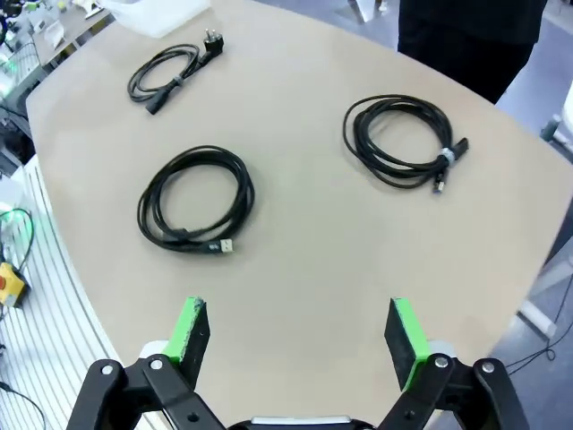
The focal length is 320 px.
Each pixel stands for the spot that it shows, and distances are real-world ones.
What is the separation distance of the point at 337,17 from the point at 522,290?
7.740 feet

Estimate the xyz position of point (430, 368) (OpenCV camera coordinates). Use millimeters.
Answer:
(45, 46, 88)

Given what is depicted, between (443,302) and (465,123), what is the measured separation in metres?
0.249

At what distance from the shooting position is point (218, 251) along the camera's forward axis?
355mm

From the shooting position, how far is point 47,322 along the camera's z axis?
535 mm

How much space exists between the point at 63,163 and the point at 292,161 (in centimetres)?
44.9

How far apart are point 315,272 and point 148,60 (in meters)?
0.584

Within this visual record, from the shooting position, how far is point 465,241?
320 millimetres

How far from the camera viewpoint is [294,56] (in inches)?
19.64

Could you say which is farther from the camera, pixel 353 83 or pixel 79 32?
pixel 79 32

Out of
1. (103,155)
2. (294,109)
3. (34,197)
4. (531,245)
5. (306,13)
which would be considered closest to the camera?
(531,245)

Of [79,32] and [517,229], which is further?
[79,32]

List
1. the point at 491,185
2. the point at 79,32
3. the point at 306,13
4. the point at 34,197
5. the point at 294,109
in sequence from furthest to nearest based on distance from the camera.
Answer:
the point at 306,13 > the point at 79,32 > the point at 34,197 > the point at 294,109 > the point at 491,185

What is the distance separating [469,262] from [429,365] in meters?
0.266

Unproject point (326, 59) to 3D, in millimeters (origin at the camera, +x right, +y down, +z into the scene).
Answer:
(64, -268, 482)

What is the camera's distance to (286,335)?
12.39 inches

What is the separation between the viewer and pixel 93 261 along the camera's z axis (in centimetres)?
39.7

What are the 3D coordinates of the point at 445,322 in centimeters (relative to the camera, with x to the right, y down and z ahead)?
(15.9, 10.0, 28.9)

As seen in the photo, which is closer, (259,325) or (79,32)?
(259,325)

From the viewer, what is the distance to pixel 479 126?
37.8 cm

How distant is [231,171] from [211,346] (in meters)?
0.214

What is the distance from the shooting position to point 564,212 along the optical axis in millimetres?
305

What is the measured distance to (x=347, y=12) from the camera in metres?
2.037
